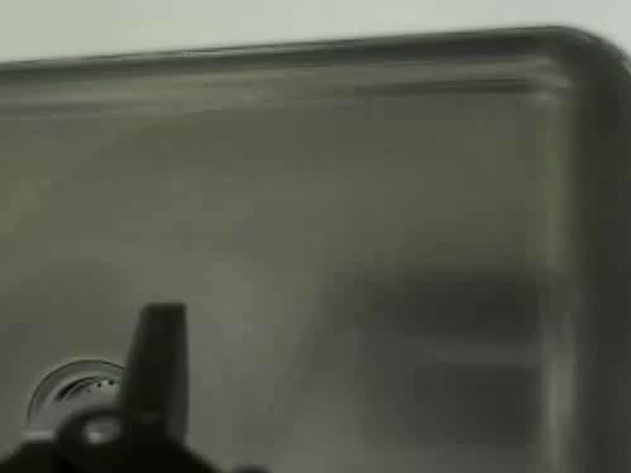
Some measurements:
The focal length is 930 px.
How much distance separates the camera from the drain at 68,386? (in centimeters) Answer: 69.0 cm.
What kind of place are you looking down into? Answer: A metal sink
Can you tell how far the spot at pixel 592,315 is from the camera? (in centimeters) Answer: 58.0 cm.
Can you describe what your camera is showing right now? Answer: A slightly blurry view into an empty grey metal sink with a round drain at the lower left, partly hidden by a dark gripper finger.
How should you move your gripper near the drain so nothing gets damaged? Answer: Slowly, without scraping the metal
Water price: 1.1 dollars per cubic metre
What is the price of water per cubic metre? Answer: 1.1 dollars
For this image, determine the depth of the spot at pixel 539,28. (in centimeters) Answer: 46.4 cm.
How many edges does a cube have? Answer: A cube has twelve edges.
